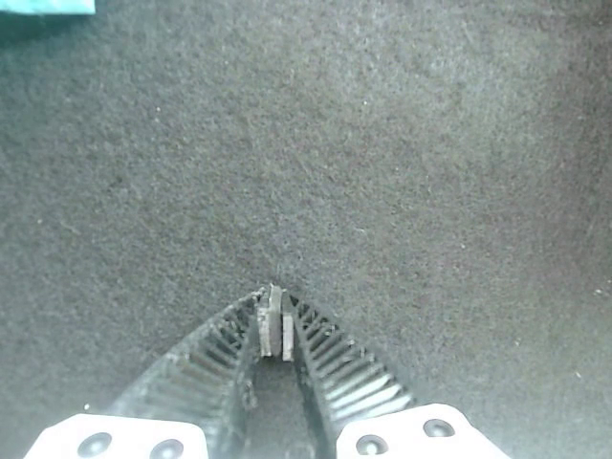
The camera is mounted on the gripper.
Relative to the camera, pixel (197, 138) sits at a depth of 12.3cm.
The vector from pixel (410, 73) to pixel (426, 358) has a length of 8.5cm.
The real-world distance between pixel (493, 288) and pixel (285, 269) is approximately 6.4cm.
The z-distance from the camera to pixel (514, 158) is 13.2cm.
